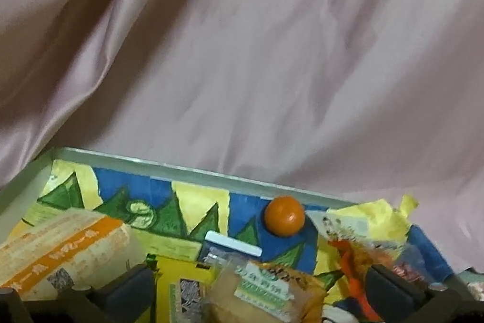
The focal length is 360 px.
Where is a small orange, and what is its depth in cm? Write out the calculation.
Position in the image: (284, 214)
Edge pixels: (263, 216), (304, 216)
Size in pixels = 304 - 263 = 41 px
Real size ≈ 3.6 cm
Distance from the camera = focal length × real size / size in pixels = 360 × 3.6 / 41 = 31.6 cm
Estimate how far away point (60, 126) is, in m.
0.249
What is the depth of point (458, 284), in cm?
24.4
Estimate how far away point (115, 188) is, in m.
0.296
